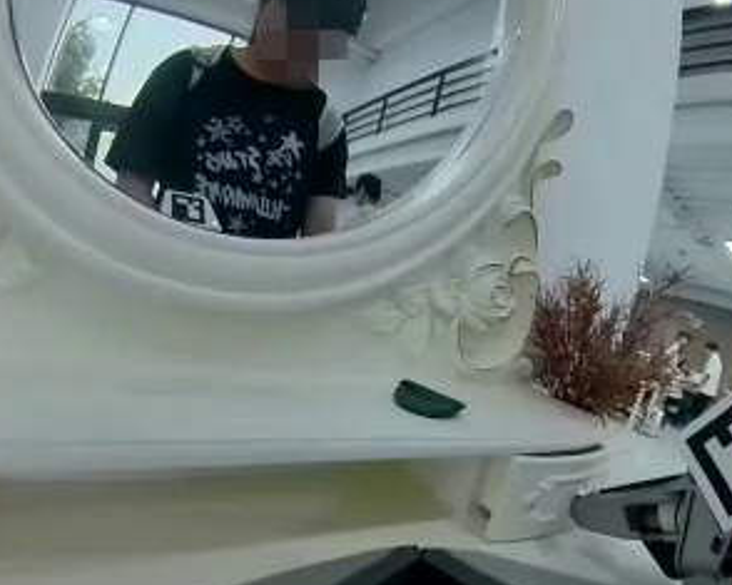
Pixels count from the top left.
I'm trying to figure out if the spot at pixel (x=534, y=140) or the drawer seen at (x=541, y=489) is closer to the camera. Which?
The drawer seen at (x=541, y=489)
How much extra distance from the camera does the spot at pixel (x=730, y=105) have compared with the spot at pixel (x=454, y=509)?
Roughly 130.3 centimeters
How long would a straight line from the spot at pixel (x=454, y=509) to the spot at pixel (x=534, y=140) be?
Roughly 36.2 centimeters
